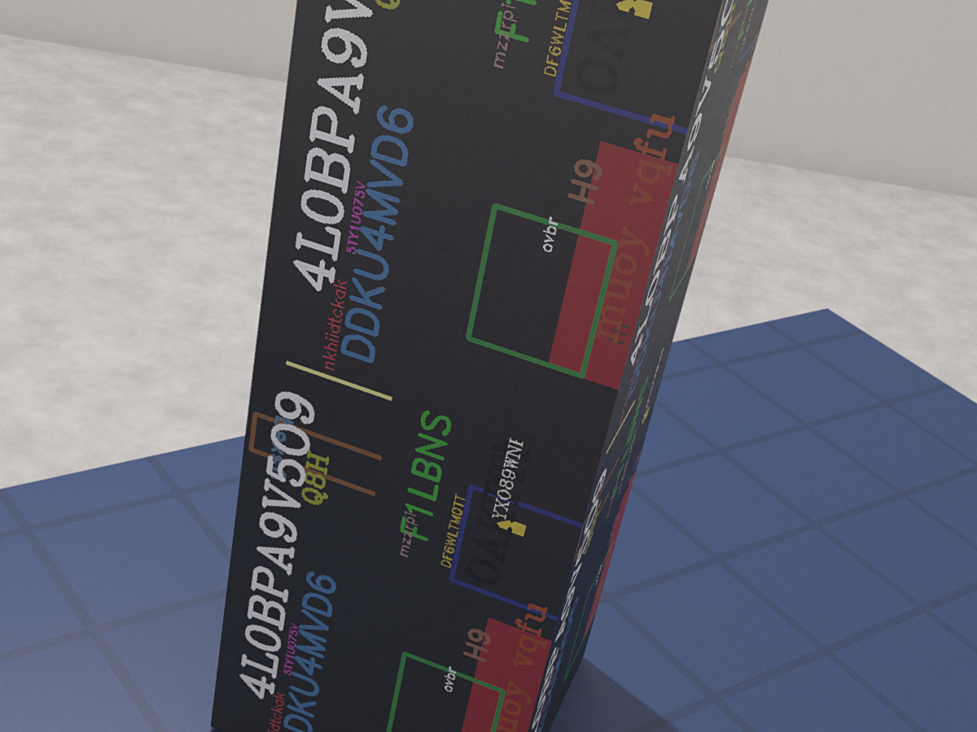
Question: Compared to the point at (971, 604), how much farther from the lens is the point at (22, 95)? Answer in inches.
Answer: 90.8

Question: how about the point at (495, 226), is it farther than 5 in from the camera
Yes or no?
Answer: Yes

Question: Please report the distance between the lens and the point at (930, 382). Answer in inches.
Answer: 20.9

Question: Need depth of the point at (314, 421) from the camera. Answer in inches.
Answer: 10.8

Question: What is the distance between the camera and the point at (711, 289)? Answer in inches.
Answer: 99.7

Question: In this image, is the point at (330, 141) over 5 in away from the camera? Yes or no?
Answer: Yes

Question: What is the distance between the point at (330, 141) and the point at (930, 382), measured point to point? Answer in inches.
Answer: 13.5

